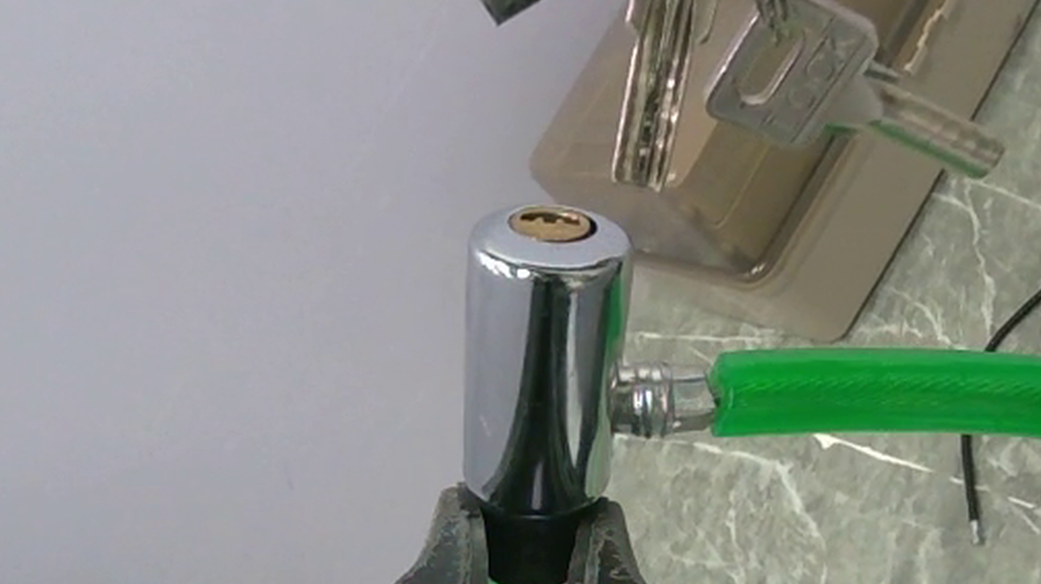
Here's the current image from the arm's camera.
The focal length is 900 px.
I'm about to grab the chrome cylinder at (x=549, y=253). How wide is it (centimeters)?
2.0 centimeters
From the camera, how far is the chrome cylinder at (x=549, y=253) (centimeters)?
11.0 centimeters
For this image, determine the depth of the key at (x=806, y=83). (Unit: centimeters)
11.1 centimeters
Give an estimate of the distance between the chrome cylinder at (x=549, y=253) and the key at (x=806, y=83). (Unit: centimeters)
3.9 centimeters
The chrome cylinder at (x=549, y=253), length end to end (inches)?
1.7 inches
